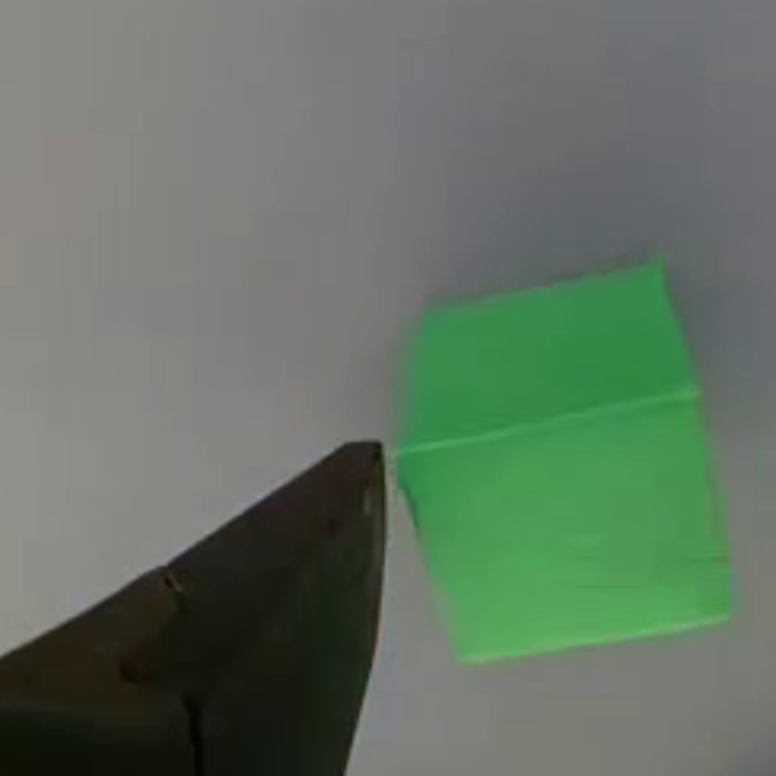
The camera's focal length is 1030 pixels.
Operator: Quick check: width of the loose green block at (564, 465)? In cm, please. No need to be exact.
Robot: 3 centimeters
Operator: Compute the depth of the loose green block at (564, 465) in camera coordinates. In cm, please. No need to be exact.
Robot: 10 centimeters
